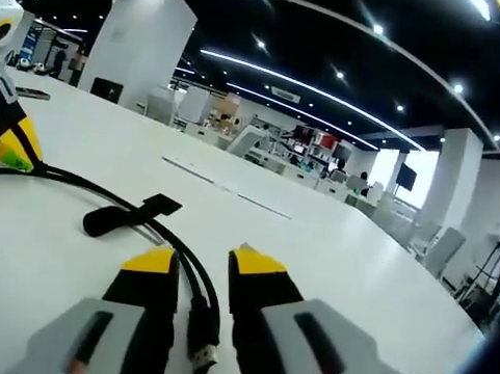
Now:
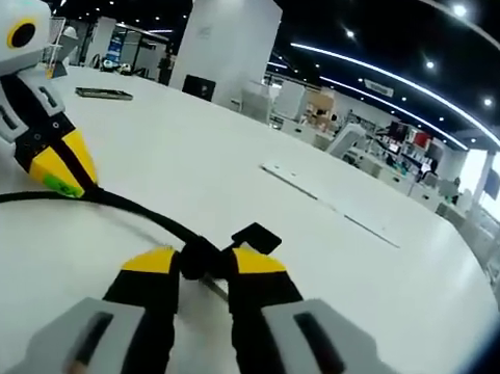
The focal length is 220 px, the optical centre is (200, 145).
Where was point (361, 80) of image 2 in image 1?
[267, 87]
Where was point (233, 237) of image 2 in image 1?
[144, 201]
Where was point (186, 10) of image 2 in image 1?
[104, 11]
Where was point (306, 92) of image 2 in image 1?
[210, 98]
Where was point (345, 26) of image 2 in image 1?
[257, 37]
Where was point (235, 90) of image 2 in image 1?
[141, 94]
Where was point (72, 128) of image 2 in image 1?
[24, 115]
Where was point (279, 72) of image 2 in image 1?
[186, 77]
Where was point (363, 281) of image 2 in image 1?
[256, 236]
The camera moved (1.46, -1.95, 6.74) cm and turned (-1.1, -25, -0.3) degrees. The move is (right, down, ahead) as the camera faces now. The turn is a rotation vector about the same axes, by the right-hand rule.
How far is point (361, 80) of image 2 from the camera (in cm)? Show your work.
In image 1: (267, 87)
Lens distortion: too large to triangulate
Depth by eye: about 453.2 cm
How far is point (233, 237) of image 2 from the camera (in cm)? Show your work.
In image 1: (144, 201)
Lens distortion: too large to triangulate
Depth by eye: about 17.4 cm
